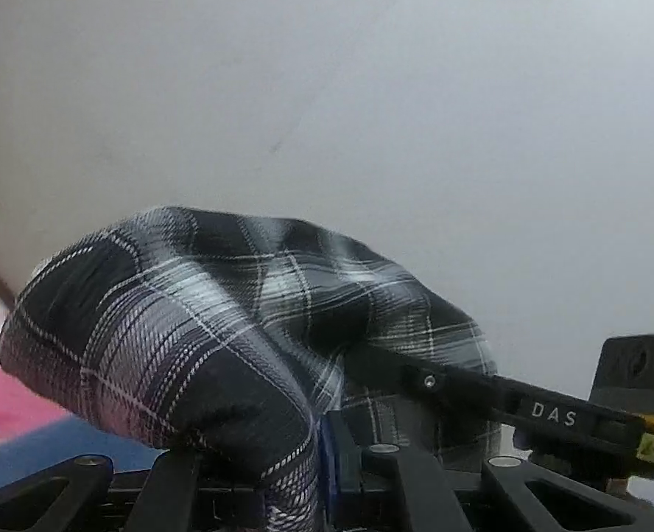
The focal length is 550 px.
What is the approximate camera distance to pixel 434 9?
1.04 m

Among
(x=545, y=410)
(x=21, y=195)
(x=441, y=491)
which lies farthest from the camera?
(x=21, y=195)

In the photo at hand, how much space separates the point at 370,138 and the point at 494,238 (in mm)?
308

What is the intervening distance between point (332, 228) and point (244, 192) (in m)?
0.19

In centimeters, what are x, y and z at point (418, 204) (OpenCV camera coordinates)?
(17.8, -12.0, 106.1)

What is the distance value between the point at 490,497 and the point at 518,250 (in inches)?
40.16

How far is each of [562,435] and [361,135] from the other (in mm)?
923

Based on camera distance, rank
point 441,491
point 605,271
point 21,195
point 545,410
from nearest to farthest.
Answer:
point 441,491 < point 545,410 < point 605,271 < point 21,195

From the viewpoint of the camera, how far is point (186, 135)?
1115 millimetres

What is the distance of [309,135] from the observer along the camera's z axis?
108.2 cm

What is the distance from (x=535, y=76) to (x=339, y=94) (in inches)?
15.79

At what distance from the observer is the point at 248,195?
110.3 centimetres

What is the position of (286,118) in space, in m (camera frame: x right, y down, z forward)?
(-0.079, -0.298, 1.087)

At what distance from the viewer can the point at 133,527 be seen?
7.0 centimetres

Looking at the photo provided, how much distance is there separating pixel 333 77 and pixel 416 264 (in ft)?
1.34

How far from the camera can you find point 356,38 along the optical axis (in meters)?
1.06

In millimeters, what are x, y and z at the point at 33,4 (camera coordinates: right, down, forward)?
(-741, -690, 1167)

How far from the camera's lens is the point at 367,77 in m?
1.06

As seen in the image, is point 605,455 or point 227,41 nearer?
point 605,455

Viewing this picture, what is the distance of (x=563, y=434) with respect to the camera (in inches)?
8.09

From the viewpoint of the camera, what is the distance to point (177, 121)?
3.663ft

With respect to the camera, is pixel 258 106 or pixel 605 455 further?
pixel 258 106

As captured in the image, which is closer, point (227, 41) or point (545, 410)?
point (545, 410)
